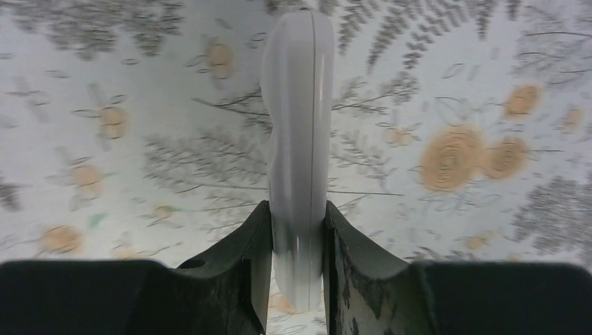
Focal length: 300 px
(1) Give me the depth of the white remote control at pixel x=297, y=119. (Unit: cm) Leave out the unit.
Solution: 9.2
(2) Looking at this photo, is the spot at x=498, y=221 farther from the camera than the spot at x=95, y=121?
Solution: yes
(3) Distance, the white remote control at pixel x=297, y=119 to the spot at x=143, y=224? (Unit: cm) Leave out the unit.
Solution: 12.9
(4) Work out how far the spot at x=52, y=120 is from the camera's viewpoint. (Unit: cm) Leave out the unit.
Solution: 14.4
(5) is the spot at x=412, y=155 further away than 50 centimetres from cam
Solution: no
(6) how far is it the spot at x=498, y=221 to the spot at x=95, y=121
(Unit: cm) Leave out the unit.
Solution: 26.8
